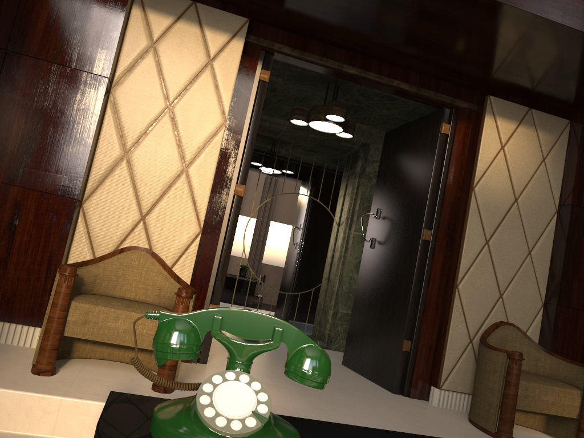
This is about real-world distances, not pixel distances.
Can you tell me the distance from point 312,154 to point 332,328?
1612 millimetres

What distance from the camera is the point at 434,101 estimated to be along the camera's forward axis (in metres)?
3.13

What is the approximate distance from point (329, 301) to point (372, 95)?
186 cm

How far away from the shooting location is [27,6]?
238 centimetres

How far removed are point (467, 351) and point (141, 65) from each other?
2383mm

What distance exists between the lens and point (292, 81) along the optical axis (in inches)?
154

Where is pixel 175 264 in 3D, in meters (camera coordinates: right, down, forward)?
(-0.59, 0.23, 2.57)

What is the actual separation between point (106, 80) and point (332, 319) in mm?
2863

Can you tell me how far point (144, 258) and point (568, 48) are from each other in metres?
2.31

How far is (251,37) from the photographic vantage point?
2.84 meters

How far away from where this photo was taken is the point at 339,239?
4.69 meters

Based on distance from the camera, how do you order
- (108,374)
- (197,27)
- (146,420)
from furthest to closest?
(197,27) → (108,374) → (146,420)

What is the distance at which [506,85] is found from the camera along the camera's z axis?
9.94 ft

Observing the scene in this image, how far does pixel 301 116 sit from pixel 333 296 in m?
1.69

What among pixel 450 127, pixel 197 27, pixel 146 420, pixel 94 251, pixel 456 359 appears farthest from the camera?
pixel 450 127

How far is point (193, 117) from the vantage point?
263cm

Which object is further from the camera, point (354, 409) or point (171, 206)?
point (171, 206)

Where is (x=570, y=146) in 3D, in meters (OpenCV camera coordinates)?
(1.74, -0.45, 3.16)

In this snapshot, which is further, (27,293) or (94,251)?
(94,251)

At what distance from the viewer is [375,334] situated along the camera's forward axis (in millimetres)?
3341

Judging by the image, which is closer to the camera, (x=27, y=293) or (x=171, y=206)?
(x=27, y=293)

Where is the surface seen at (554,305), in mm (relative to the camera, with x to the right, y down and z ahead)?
(1550, 514, 2991)

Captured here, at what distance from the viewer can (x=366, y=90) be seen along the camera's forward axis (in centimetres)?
379
